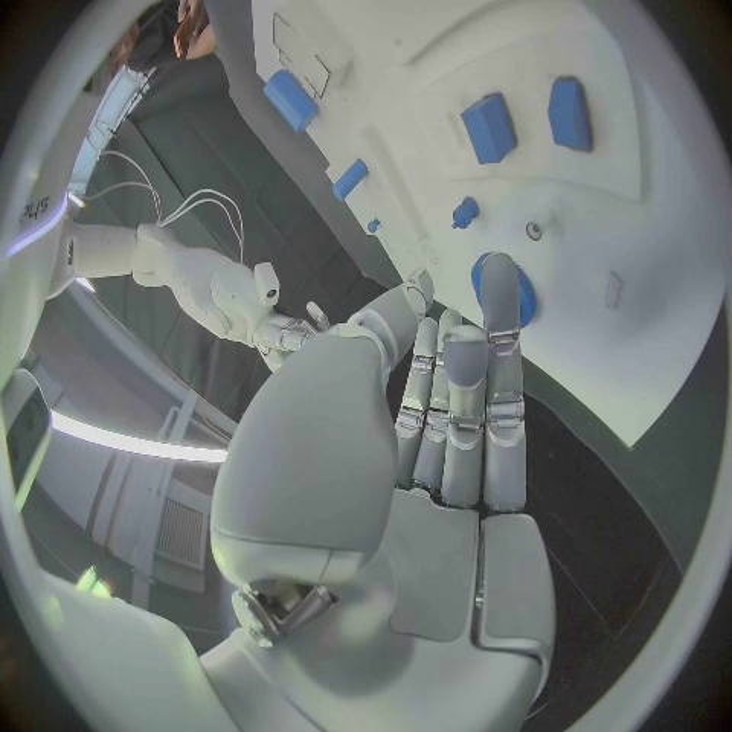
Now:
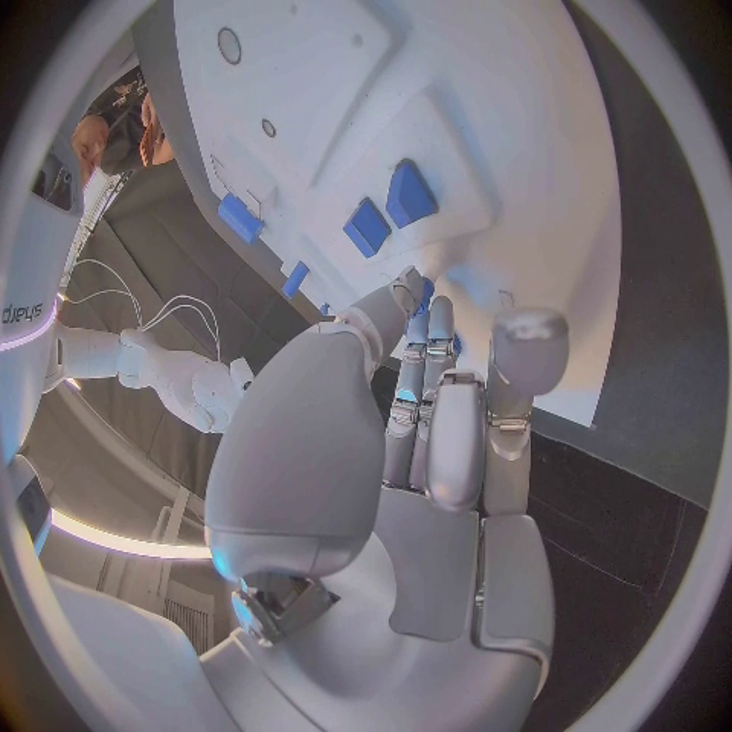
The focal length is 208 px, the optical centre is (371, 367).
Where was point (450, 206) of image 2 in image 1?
[606, 154]
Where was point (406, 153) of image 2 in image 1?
[576, 72]
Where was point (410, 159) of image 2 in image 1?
[580, 81]
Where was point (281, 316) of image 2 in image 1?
[311, 231]
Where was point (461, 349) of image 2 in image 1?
[534, 314]
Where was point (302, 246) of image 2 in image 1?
[367, 140]
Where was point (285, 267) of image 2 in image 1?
[333, 170]
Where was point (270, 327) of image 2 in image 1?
[297, 239]
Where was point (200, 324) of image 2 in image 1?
[223, 226]
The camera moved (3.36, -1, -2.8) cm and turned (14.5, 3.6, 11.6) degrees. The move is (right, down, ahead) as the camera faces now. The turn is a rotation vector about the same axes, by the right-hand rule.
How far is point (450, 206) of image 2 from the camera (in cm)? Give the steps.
In image 1: (606, 154)
Lens distortion: too large to triangulate
Depth ≈ 7.8 cm
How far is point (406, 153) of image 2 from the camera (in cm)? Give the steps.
In image 1: (576, 72)
Lens distortion: too large to triangulate
Depth ≈ 7.1 cm
